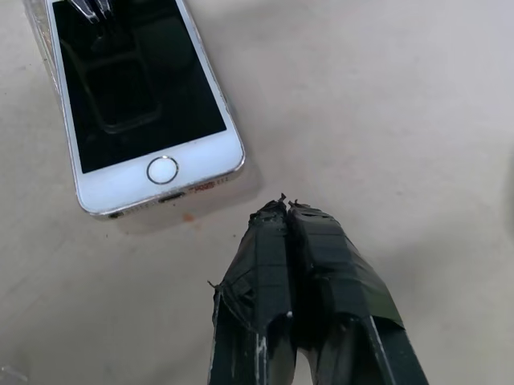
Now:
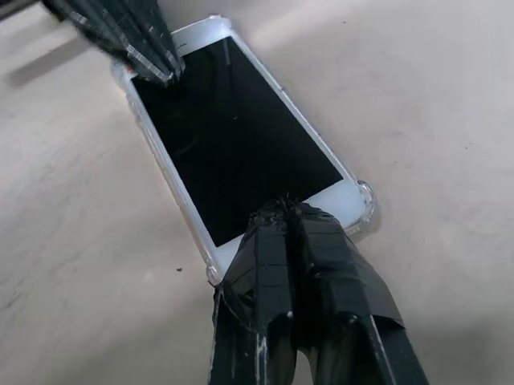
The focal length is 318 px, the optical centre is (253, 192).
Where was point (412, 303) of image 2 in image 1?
hidden
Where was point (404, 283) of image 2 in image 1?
hidden
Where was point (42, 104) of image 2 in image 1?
out of view
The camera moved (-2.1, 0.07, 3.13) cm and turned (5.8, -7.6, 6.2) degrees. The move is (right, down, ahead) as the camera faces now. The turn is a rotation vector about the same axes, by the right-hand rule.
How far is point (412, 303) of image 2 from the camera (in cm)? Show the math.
In image 1: hidden, so can't triangulate
Estimated depth ~ 9.6 cm
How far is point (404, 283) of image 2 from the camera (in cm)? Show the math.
In image 1: hidden, so can't triangulate
Estimated depth ~ 9.9 cm
